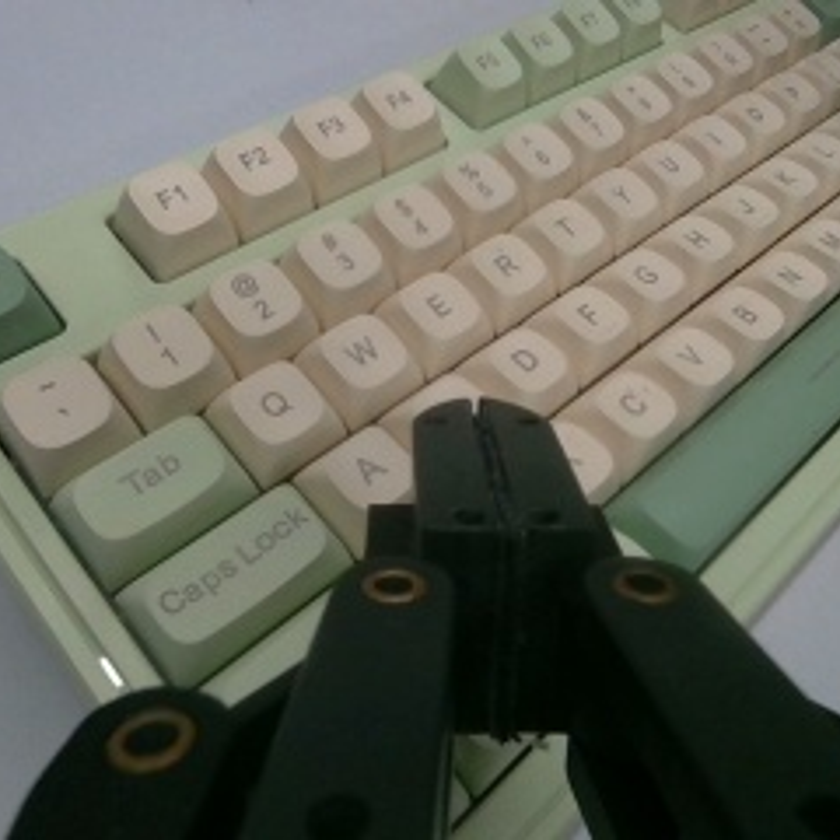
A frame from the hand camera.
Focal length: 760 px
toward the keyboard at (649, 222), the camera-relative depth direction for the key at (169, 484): farther
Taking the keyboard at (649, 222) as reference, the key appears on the left side in the photo.
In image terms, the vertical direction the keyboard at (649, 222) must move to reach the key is down.
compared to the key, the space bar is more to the right in this shot.
